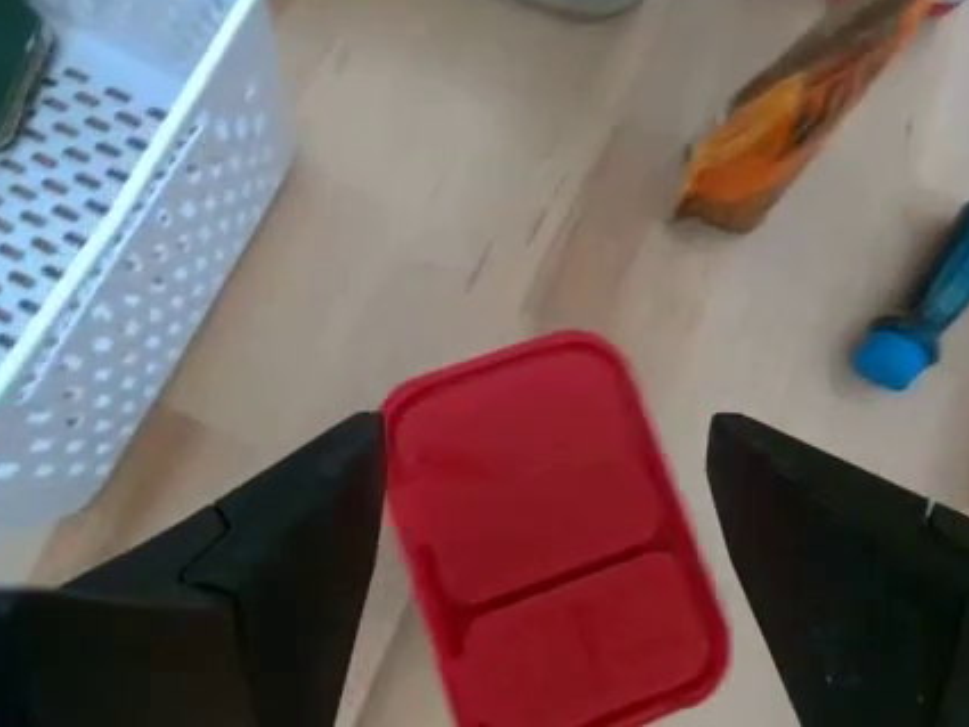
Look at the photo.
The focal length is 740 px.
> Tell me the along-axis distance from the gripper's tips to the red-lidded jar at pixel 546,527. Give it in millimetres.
6
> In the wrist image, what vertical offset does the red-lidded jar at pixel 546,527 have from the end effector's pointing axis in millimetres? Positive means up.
-17
